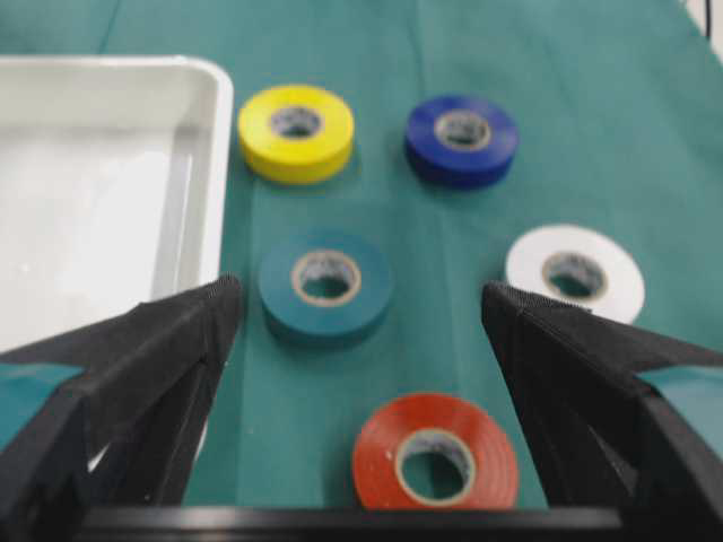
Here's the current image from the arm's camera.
Given pixel x=505, y=408 and pixel x=45, y=68, return the one closer to the camera. Reply in plain English.
It looks like pixel x=505, y=408 is nearer.
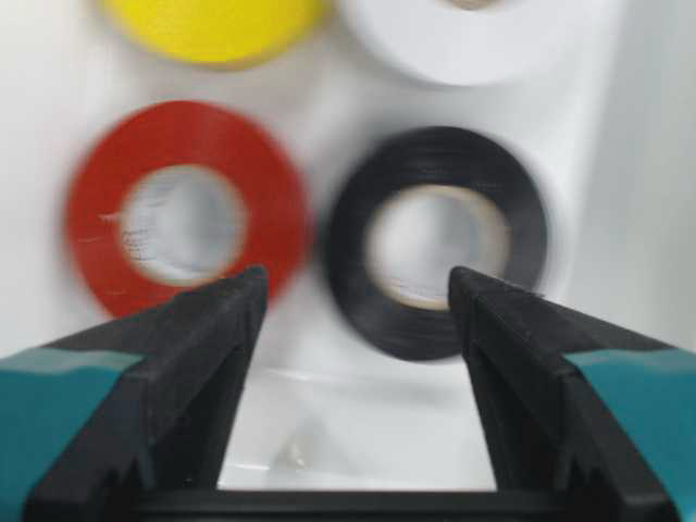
Given pixel x=514, y=108 and pixel x=182, y=363, return the one closer to the camera. Reply in plain English.
It looks like pixel x=182, y=363 is nearer.
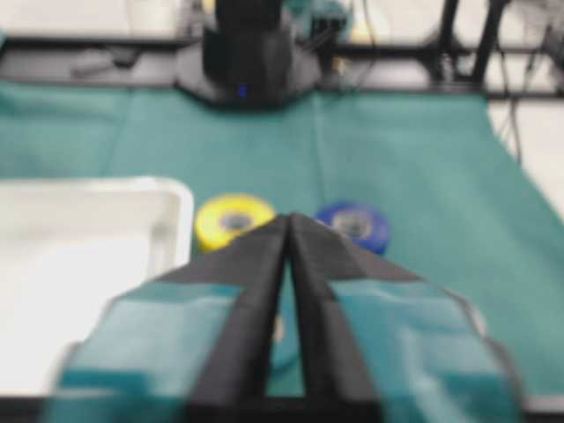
Given pixel x=32, y=221 and pixel x=183, y=384, return the one closer to the camera. Reply in plain English.
It looks like pixel x=183, y=384 is nearer.
